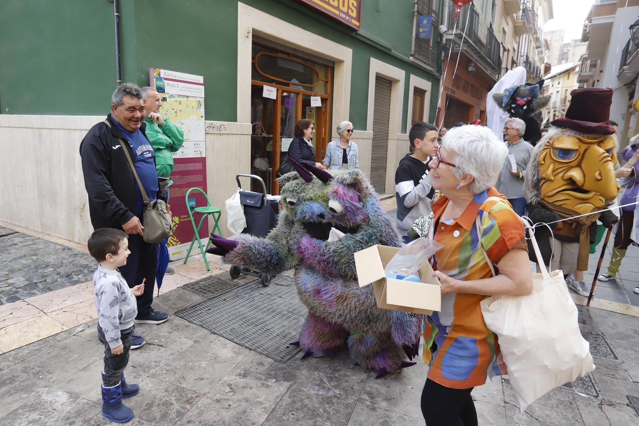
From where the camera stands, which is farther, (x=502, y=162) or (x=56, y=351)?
(x=56, y=351)

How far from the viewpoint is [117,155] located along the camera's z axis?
2.96m

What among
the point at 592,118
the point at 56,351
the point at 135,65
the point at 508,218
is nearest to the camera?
the point at 508,218

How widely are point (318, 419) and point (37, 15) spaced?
6029 millimetres

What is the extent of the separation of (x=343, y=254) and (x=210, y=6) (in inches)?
173

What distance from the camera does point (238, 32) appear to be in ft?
18.9

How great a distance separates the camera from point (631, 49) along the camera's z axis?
561 inches

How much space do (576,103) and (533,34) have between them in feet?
120

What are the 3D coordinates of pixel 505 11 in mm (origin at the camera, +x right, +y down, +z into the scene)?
(9918, -10688, 21463)

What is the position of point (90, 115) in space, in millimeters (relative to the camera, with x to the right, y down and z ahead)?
(-2818, -1205, 4965)

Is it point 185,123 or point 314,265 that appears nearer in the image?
point 314,265

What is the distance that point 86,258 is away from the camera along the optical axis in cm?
501

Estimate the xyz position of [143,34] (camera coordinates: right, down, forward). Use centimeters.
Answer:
(-200, -201, 455)

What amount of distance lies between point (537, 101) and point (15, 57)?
8.02m

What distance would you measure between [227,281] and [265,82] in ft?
12.6

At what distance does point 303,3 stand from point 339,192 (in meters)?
5.57

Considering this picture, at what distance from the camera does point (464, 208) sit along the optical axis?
1.73 meters

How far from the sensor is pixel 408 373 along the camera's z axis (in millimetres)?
2925

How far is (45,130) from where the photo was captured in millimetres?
5445

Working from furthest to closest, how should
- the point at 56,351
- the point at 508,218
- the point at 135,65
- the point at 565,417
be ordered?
the point at 135,65, the point at 56,351, the point at 565,417, the point at 508,218

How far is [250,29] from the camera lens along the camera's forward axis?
19.4 ft

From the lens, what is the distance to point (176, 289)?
4.24 meters

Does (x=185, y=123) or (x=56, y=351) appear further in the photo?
(x=185, y=123)
